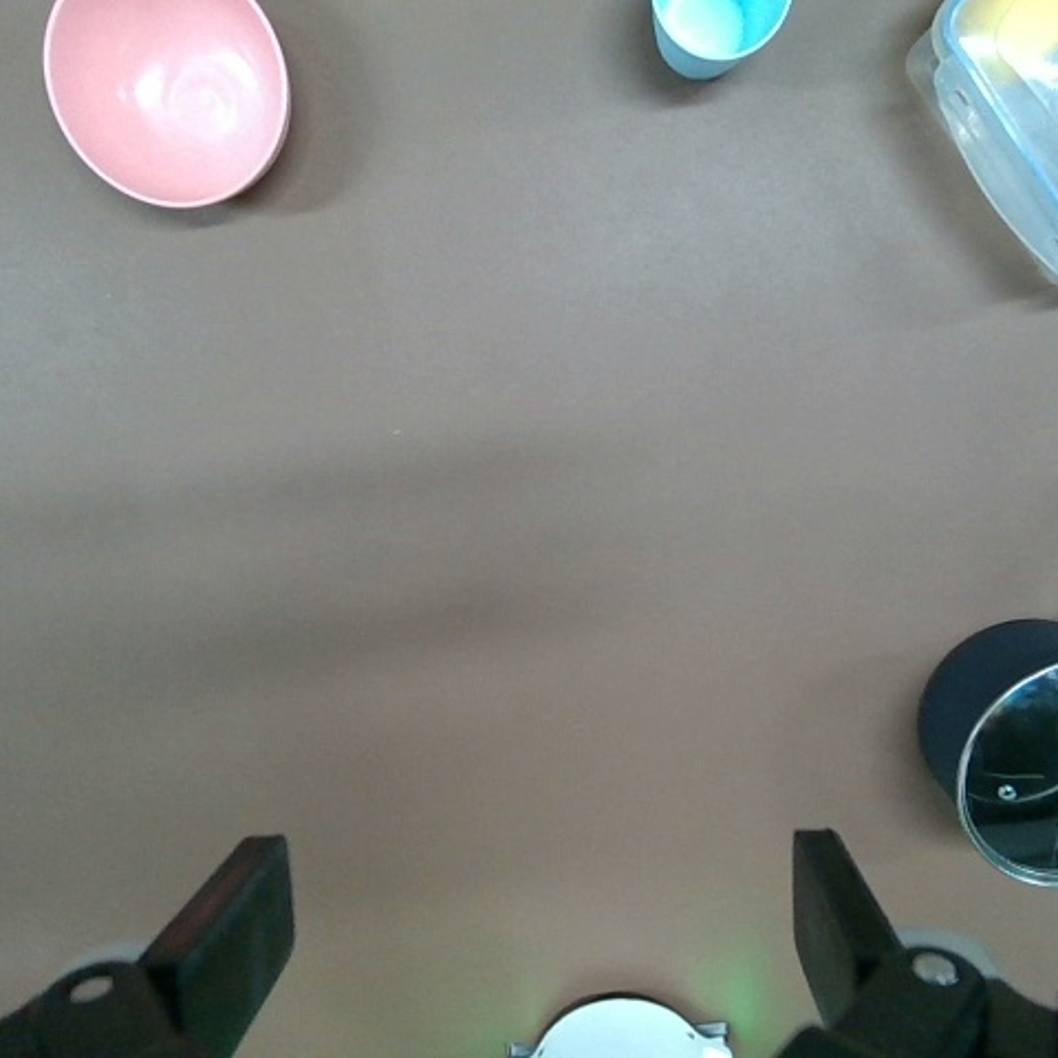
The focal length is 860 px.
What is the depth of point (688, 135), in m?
0.544
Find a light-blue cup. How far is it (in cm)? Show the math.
Location: (702, 34)
Edges: (657, 39), (768, 39)
Size in the image = 768 − 657 = 111 px
Actual size ≈ 6.4 cm
Depth = focal length × actual size ÷ size in the image = 860 × 6.4 ÷ 111 = 49.6 cm
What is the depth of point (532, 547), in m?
0.610
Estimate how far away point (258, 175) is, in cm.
50.9
